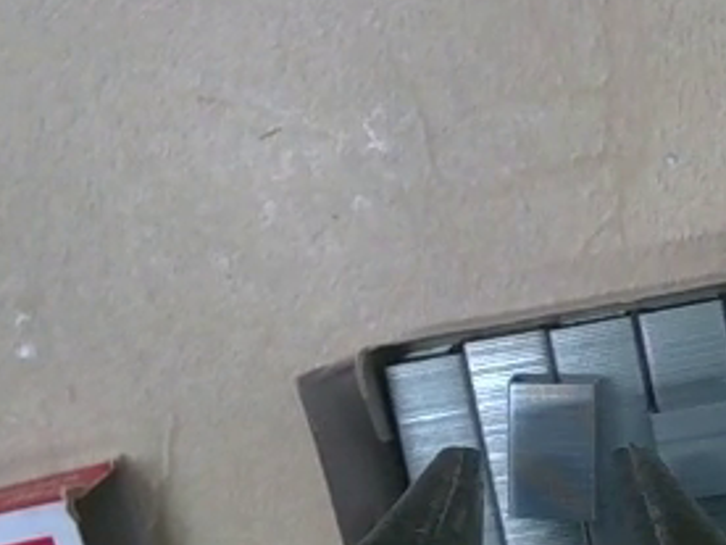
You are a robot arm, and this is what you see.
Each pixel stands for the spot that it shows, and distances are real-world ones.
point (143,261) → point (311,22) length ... 46 mm
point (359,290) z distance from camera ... 179 mm
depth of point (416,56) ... 172 mm
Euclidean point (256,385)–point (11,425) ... 43 mm
